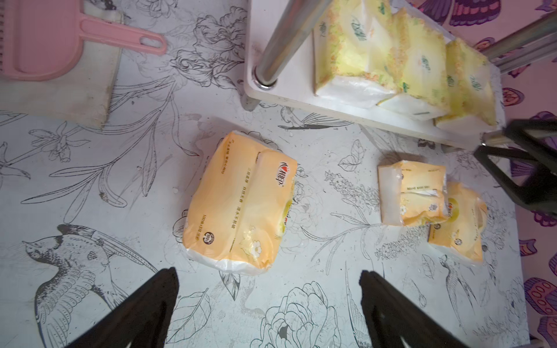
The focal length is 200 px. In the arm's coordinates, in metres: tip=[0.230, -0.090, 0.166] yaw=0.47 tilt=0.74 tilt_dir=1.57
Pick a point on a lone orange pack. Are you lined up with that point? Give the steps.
Lone orange pack: pixel (242, 202)
Where the gripper would land if it went straight down: (227, 243)
Error right in the image ≈ 0.014 m
Error up in the image ≈ 0.039 m
Image right, in the arm's axes = (cos(yaw), sin(yaw)) = (cos(0.47), sin(0.47)) = (0.892, 0.453)
Image up, in the arm's axes = (-sin(yaw), cos(yaw)) = (-0.453, 0.892)
Move = error right × image right + error up × image up = 0.014 × (0.892, 0.453) + 0.039 × (-0.453, 0.892) = (-0.005, 0.041) m
Target = tip + move = (0.230, -0.090) + (-0.005, 0.041) = (0.225, -0.049) m
Length of the move = √((-0.005)² + 0.041²) = 0.041 m
Lined up (within 0.02 m)? 0.041 ≥ 0.02, so no
